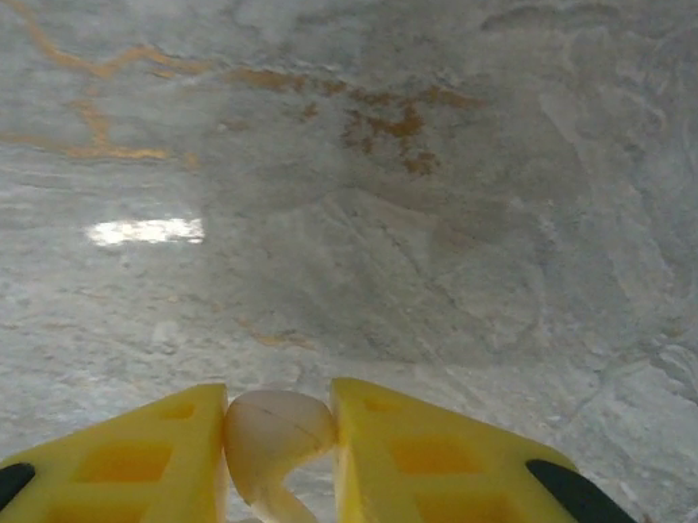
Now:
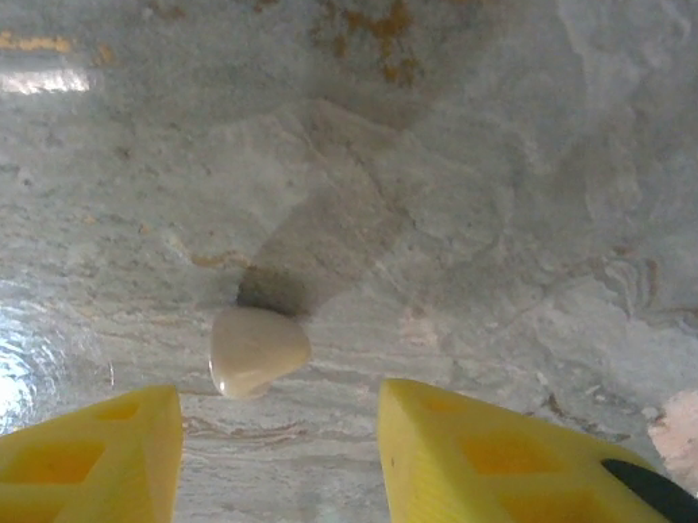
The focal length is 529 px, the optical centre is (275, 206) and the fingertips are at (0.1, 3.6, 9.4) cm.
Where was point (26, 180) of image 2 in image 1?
[126, 263]
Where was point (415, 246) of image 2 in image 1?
[458, 326]
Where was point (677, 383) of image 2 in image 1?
out of view
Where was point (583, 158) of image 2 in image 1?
[602, 236]
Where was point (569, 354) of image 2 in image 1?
[651, 460]
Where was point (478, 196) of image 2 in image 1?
[509, 274]
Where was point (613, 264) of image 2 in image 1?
[667, 348]
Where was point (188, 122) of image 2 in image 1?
[251, 211]
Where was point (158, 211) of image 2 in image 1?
[228, 291]
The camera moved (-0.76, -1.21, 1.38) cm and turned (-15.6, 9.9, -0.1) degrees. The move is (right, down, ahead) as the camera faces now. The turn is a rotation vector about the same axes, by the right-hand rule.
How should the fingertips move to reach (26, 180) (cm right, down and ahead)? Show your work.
Same point in image 1: (126, 263)
Lens distortion: small
Corrected for the turn = (126, 263) rotated by (15.6, -9.9, 0.1) degrees = (19, 116)
Shift in y = 116 - 180 = -64 px
Pixels from centre = 116 - 206 = -90 px
Depth = (focal length * move down - pixels from centre * move ahead) / shift = (529 * (-1.21) - (-90) * 1.38) / (-64) = (-640.09 - (-124.2)) / (-64) = -515.89 / (-64) = 8.1 cm
Right of the camera = (x - centre x) * depth / focal length = (26 - 275) * 8.1 / 529 = -3.8 cm
Down from the camera = (y - centre y) * depth / focal length = (180 - 206) * 8.1 / 529 = -0.4 cm
Offset = (right, down, depth) - fingertips = (-3.8, -0.4, 8.1) - (0.1, 3.6, 9.4) = (-3.9, -4.0, -1.3) cm
If I closed now, would that point be between the fingertips? no
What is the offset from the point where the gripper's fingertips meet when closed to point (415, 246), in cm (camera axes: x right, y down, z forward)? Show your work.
Same point in image 1: (458, 326)
Lens distortion: small
Corrected for the turn = (458, 326) rotated by (15.6, -9.9, 0.1) degrees = (357, 178)
Shift in y = 178 - 246 = -68 px
Pixels from centre = 178 - 206 = -28 px
Depth = (focal length * move down - pixels from centre * move ahead) / shift = (529 * (-1.21) - (-28) * 1.38) / (-68) = (-640.09 - (-38.64)) / (-68) = -601.45 / (-68) = 8.8 cm
Right of the camera = (x - centre x) * depth / focal length = (415 - 275) * 8.8 / 529 = 2.3 cm
Down from the camera = (y - centre y) * depth / focal length = (246 - 206) * 8.8 / 529 = 0.7 cm
Offset = (right, down, depth) - fingertips = (2.3, 0.7, 8.8) - (0.1, 3.6, 9.4) = (2.2, -2.9, -0.6) cm
If I closed now, would that point be between the fingertips? no
